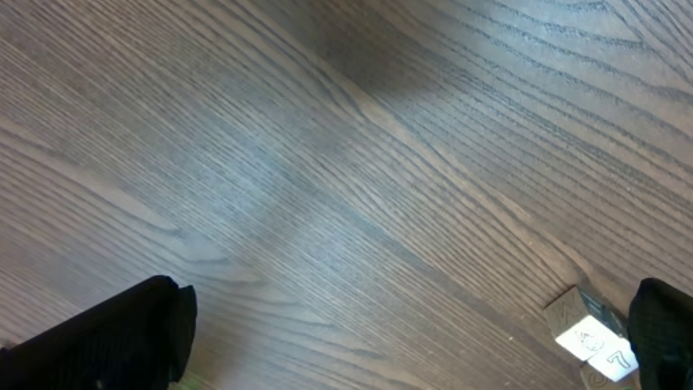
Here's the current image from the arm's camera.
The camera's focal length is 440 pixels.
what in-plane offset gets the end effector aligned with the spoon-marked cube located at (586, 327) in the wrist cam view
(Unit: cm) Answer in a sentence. Adjust 12.5 centimeters right and 15.7 centimeters down.
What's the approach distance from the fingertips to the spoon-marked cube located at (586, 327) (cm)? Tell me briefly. 13.2 centimeters along the approach axis.
